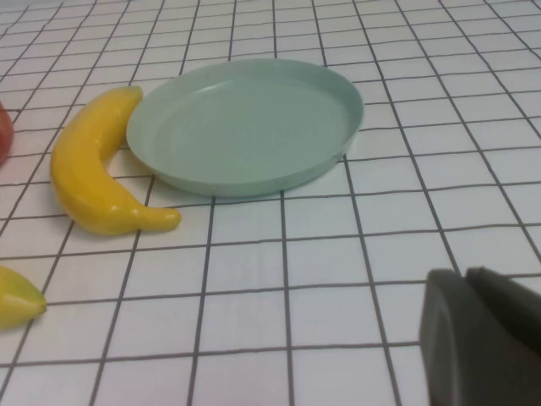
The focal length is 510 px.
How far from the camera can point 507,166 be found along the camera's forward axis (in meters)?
0.367

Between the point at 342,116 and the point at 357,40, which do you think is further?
the point at 357,40

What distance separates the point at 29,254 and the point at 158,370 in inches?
5.51

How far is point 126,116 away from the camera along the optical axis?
1.393 feet

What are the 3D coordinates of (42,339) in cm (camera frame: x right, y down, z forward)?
(-12.6, 7.0, 28.7)

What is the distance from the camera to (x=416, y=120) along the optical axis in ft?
1.404

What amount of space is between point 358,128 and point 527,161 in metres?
0.121

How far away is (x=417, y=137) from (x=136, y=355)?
0.881 ft

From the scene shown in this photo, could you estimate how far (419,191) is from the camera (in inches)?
13.99

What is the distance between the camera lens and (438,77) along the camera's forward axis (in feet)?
1.591

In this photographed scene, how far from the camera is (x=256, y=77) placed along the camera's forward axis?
1.602 ft

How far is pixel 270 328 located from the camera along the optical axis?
0.277 meters

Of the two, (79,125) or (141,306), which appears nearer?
(141,306)

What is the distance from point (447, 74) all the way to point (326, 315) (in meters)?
0.312

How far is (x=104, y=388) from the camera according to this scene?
0.850ft

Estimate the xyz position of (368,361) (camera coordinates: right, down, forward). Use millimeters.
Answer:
(49, 73, 256)

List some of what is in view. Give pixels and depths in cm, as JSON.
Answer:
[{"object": "green plate", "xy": [245, 118], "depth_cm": 44.3}]
